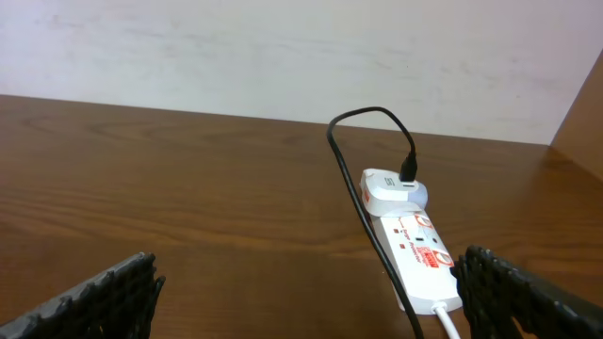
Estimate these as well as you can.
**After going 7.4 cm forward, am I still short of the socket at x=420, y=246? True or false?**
True.

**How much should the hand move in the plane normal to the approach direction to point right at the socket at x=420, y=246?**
12.6 cm right, 13.4 cm down.

